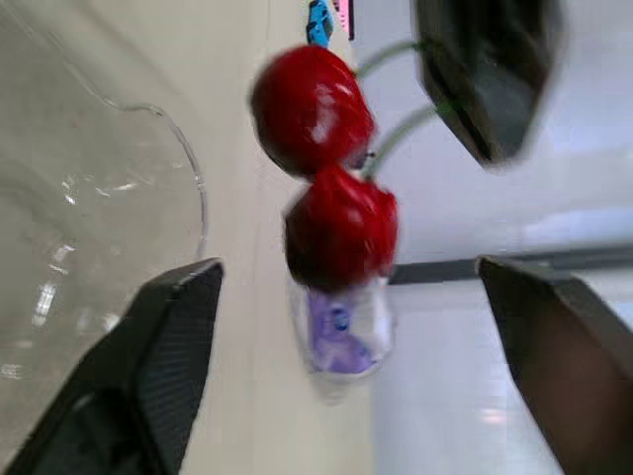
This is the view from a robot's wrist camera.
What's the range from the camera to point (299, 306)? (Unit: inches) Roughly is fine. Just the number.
17
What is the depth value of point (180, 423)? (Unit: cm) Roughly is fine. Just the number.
7
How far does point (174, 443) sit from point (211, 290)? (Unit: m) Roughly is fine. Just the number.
0.04
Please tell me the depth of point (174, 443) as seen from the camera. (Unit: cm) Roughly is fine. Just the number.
7
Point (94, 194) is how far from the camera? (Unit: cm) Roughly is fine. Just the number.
19
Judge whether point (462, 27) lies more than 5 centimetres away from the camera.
yep
